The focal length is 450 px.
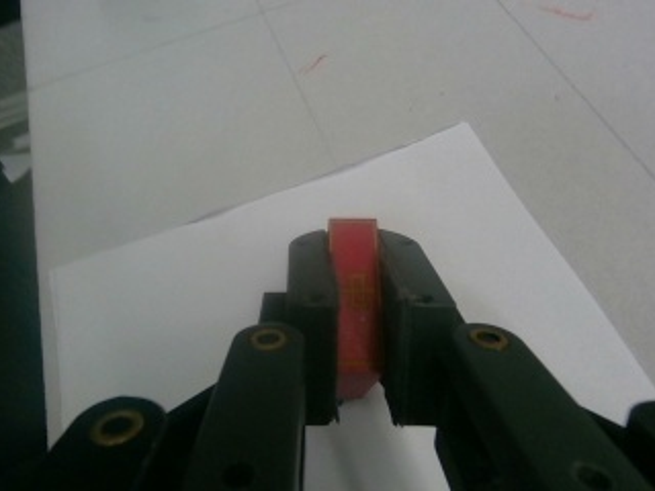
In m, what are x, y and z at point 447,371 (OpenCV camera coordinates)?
(0.020, 0.021, 0.074)

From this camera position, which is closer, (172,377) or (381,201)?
(172,377)

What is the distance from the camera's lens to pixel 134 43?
190 mm

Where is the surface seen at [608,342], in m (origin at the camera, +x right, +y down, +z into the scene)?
(0.076, 0.026, 0.122)

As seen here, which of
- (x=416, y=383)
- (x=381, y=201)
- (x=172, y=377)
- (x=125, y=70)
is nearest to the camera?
(x=416, y=383)

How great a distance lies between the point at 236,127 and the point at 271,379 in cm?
12.4

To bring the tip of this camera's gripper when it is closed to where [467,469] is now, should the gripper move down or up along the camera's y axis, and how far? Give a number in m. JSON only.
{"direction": "down", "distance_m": 0.025}

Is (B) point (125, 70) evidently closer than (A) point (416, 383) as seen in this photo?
No

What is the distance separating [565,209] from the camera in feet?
0.462

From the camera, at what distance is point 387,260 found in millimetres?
94

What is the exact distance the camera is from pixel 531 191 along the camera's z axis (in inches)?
5.69

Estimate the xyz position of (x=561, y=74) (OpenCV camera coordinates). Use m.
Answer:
(0.085, -0.062, 0.165)

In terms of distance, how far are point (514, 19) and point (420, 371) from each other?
0.532ft

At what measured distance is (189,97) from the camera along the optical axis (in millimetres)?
174

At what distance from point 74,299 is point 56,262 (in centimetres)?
1.7

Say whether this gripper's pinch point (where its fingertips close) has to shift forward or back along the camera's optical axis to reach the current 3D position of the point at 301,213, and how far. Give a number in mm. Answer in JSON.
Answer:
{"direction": "forward", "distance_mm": 33}

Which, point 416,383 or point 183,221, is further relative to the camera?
point 183,221

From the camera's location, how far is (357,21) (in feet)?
0.610

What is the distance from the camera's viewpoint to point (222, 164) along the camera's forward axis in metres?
0.158

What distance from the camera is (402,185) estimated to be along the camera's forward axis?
0.486 ft

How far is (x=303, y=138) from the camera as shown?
16.1 cm

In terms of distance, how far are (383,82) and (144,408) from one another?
14.6 centimetres

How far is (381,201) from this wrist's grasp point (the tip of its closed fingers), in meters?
0.042

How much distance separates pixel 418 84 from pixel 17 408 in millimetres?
175

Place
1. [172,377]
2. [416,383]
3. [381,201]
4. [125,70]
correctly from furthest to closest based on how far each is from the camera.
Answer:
[125,70], [381,201], [172,377], [416,383]

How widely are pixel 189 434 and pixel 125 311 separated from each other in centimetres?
8.2

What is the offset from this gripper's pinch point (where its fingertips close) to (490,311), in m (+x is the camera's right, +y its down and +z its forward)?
(0.042, 0.010, 0.015)
